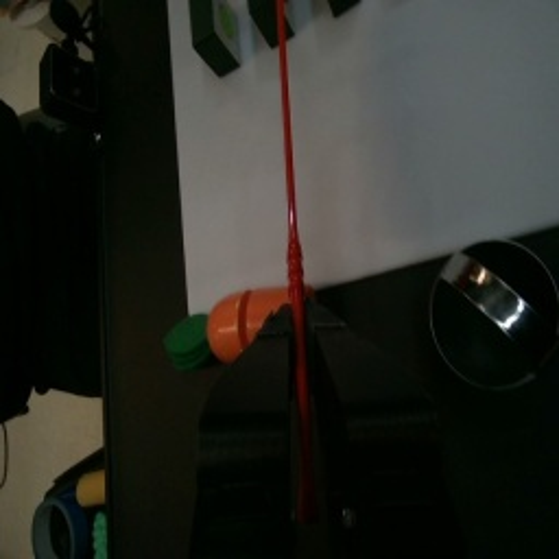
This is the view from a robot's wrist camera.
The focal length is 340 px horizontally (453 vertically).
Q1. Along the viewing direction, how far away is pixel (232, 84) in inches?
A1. Approximately 10.6 inches.

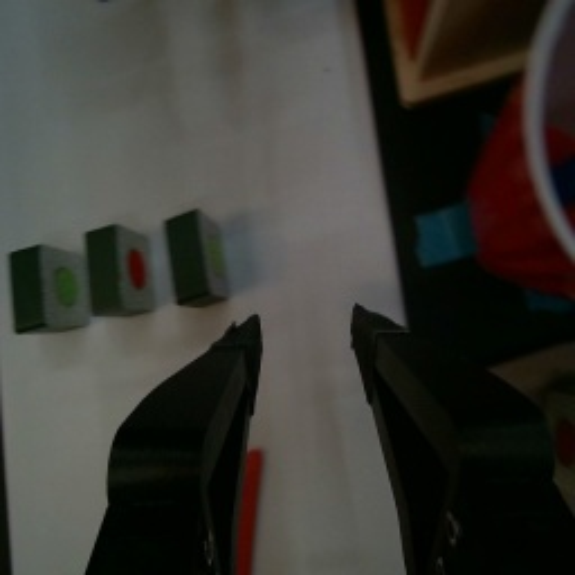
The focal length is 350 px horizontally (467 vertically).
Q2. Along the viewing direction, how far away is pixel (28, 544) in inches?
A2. Approximately 8.8 inches.

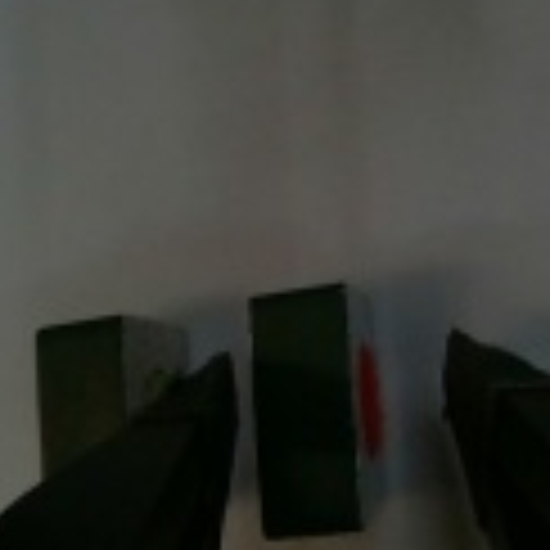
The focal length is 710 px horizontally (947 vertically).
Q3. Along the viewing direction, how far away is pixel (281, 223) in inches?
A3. Approximately 6.8 inches.

